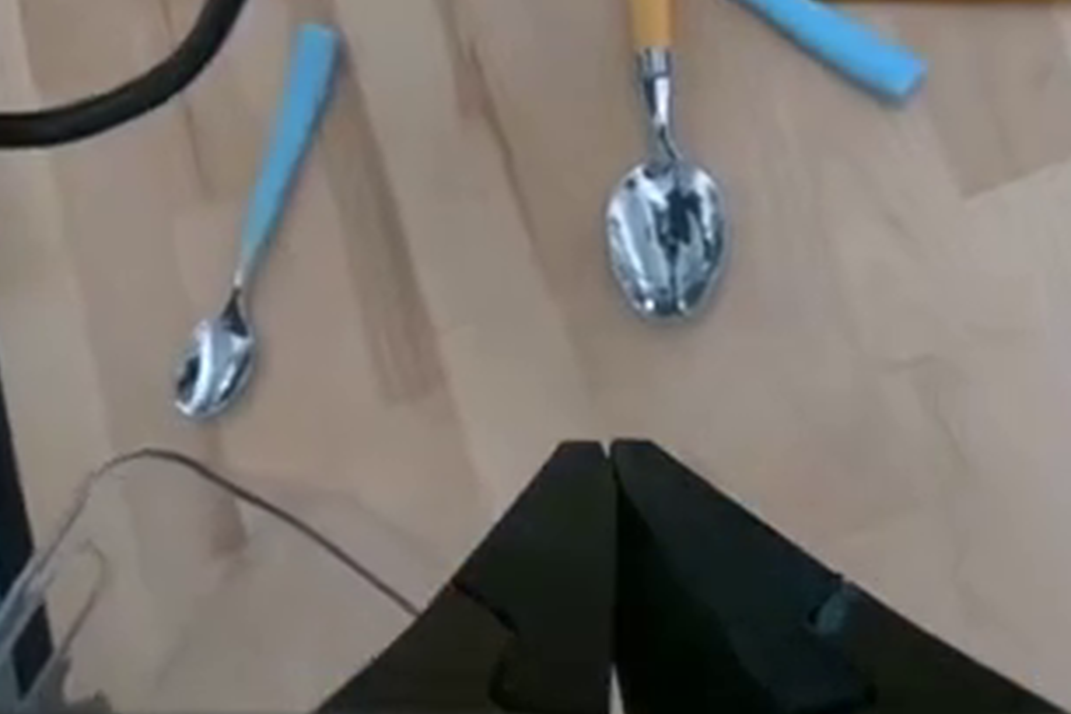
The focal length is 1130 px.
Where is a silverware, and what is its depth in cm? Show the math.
Location: (218, 365)
Edges: (200, 416), (328, 31)
Size in the image = sqrt((328 - 200)^2 + (416 - 31)^2) = 406 px
True size ≈ 15.7 cm
Distance = focal length * true size / size in the image = 1130 * 15.7 / 406 = 43.7 cm
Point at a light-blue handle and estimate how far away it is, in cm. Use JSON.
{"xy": [824, 33], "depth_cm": 38.4}
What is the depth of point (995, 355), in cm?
36.0
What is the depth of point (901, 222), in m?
0.38
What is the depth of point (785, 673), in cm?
6.2
